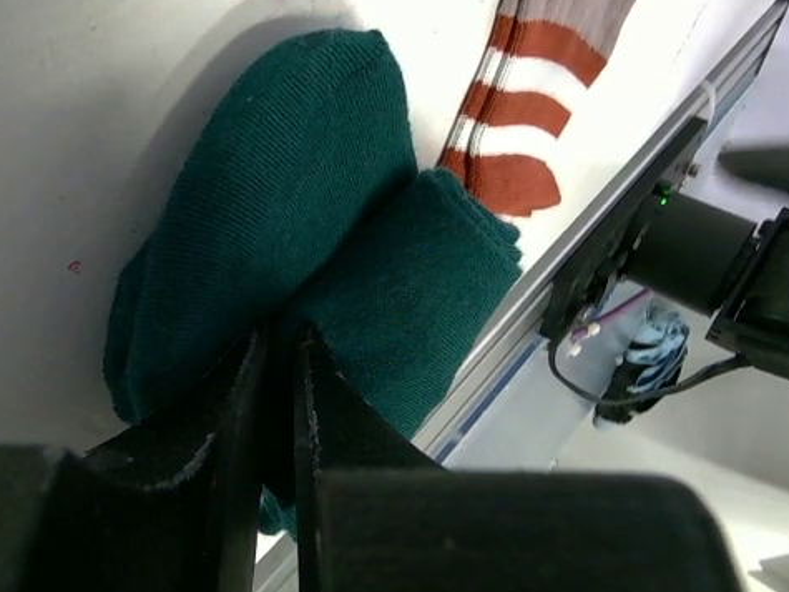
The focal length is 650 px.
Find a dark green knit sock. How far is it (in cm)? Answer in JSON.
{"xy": [303, 148], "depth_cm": 11.5}
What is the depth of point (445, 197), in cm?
14.7
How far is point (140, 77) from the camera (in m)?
0.097
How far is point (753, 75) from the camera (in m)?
0.562
